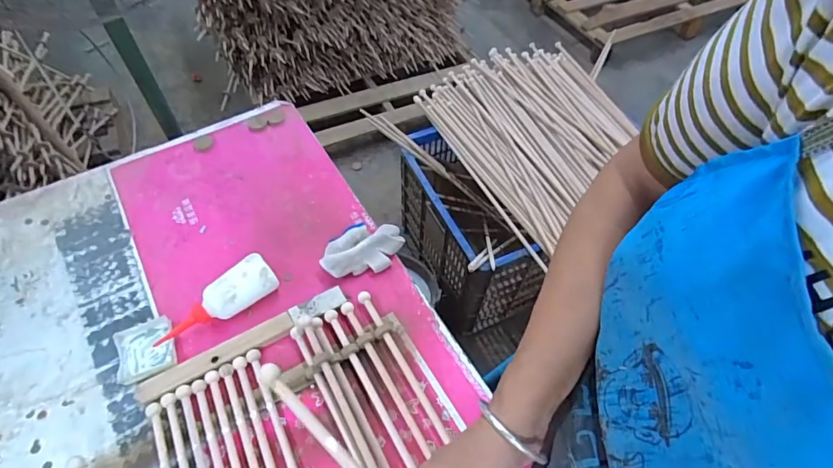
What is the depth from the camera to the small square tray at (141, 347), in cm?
63.4
